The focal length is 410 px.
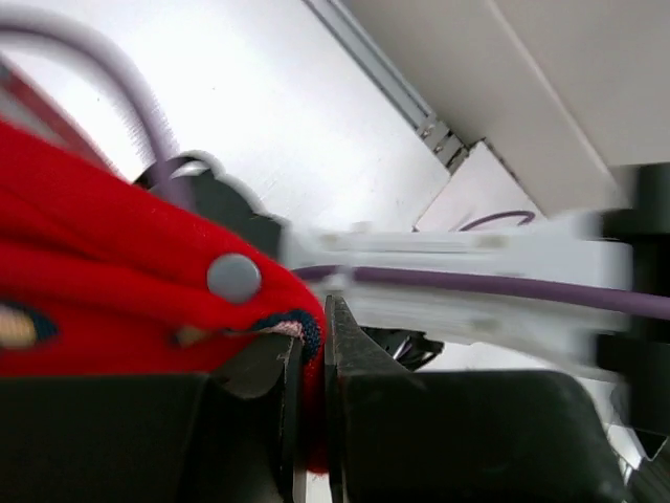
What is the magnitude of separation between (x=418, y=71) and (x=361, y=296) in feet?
1.645

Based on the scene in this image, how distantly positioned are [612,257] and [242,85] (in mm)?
462

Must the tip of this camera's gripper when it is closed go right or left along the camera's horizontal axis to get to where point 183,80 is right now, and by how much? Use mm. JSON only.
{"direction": "left", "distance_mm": 173}

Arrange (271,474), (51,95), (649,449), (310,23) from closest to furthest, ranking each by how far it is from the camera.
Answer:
(271,474) → (51,95) → (310,23) → (649,449)

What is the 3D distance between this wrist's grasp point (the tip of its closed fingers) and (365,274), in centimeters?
5.3

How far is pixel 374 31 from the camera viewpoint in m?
0.588

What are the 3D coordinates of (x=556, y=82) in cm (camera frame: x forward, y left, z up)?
(48.6, -26.2, 21.0)

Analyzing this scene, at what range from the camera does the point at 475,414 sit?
1.25 inches

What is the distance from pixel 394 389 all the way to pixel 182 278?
0.372ft

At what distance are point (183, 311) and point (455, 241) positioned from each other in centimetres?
11.8

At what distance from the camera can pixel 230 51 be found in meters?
0.495

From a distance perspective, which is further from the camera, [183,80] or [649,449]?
[649,449]

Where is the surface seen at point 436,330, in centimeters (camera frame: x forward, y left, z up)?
(18.2, -4.4, -3.2)

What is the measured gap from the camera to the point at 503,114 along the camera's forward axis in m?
0.566

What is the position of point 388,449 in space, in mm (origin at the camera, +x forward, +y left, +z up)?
(30, -4, -14)

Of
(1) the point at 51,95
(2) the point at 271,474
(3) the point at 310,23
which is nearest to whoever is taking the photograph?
(2) the point at 271,474

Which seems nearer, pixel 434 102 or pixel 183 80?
pixel 183 80

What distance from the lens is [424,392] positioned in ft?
0.108

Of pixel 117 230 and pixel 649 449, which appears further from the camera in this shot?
pixel 649 449

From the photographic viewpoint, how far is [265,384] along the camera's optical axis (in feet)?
0.232

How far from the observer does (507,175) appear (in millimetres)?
648

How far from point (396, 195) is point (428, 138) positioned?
114 mm

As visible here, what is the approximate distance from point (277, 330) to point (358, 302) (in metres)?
0.100

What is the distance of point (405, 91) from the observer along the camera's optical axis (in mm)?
603

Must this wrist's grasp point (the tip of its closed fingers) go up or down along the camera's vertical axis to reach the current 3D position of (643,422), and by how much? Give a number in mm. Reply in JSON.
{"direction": "down", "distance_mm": 38}

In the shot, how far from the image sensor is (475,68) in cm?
53.9

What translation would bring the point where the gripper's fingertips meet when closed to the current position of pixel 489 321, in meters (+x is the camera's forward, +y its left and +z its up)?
(0.020, -0.069, -0.010)
